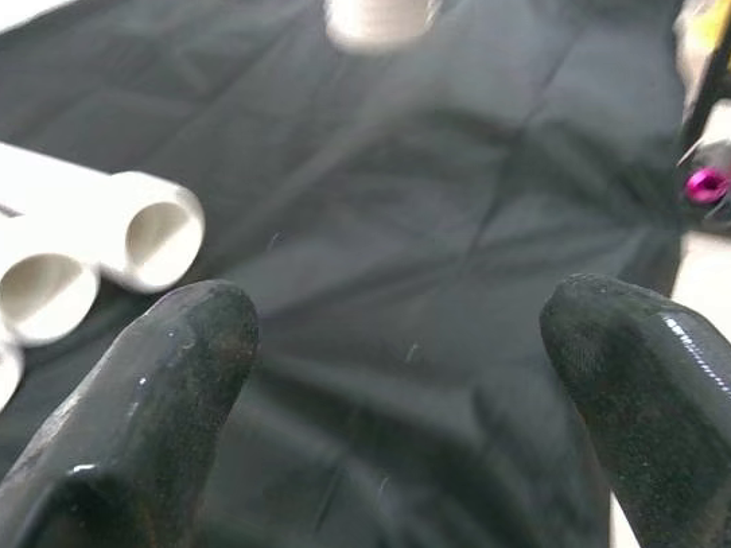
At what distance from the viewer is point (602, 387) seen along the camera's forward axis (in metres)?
0.083

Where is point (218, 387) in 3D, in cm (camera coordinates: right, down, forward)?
(-2.1, 1.6, 7.8)

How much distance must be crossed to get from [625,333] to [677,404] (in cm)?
1.3

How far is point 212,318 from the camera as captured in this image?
0.082m

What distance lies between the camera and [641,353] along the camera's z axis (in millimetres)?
73

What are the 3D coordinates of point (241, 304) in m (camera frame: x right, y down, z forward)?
(-0.021, 0.005, 0.093)

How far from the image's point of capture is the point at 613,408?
8.0 cm

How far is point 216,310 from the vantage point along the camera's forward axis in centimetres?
8.4

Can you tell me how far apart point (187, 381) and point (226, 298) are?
0.023 meters

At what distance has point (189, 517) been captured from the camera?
0.070 metres

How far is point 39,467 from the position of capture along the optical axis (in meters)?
0.055

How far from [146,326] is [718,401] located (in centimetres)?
7.0

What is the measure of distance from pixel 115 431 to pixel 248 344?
0.126 ft

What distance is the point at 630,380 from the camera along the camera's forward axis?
75mm

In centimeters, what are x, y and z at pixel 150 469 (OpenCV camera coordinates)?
(-2.3, 2.1, 5.8)

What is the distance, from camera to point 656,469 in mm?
69
